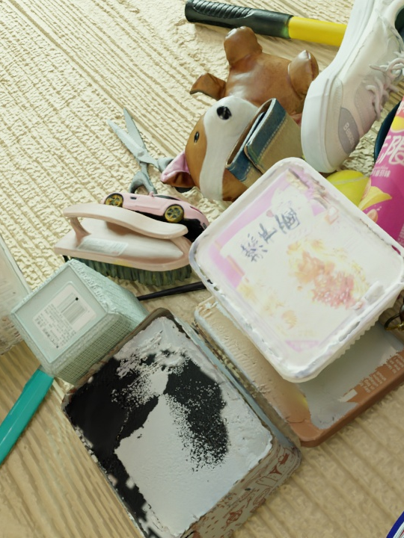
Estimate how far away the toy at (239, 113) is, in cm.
73.3
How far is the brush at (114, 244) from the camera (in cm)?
70.2
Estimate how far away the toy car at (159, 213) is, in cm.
73.1
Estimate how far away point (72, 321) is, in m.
0.590
